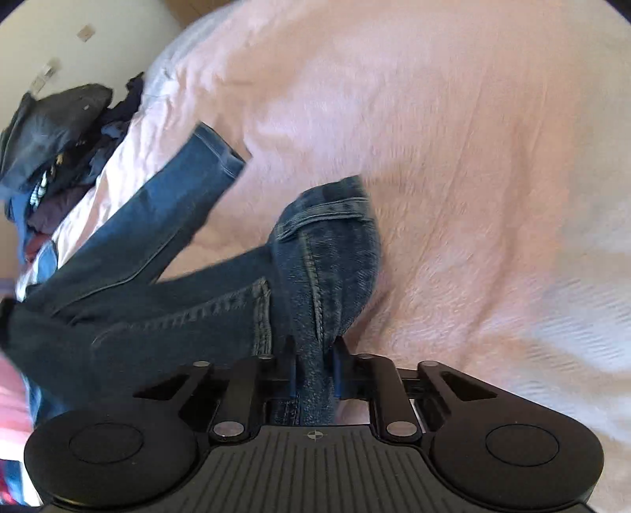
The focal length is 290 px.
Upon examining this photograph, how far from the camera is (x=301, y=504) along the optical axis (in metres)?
0.038

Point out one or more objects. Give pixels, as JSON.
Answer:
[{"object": "jeans", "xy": [166, 300]}, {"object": "pink bedspread", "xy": [454, 158]}]

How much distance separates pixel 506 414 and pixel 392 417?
2.9 centimetres

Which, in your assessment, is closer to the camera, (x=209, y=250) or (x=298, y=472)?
(x=298, y=472)

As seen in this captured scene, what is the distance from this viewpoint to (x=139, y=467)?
40mm

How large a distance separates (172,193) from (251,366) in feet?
0.823

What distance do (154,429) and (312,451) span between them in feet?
0.117

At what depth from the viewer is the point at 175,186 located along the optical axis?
27.2cm

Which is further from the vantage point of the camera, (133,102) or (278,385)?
(133,102)

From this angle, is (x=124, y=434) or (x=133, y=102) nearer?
(x=124, y=434)

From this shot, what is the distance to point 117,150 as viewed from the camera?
1.326ft

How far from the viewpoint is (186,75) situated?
39.2 centimetres

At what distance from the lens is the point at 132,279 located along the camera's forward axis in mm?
245

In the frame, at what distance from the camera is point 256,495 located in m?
0.039

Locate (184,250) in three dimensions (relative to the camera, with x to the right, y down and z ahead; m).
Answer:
(-0.122, -0.023, 0.247)

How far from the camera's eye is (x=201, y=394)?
0.072m

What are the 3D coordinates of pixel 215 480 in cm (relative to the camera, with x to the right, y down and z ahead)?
(-1.8, 3.6, 4.1)

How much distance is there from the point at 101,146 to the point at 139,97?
149 mm
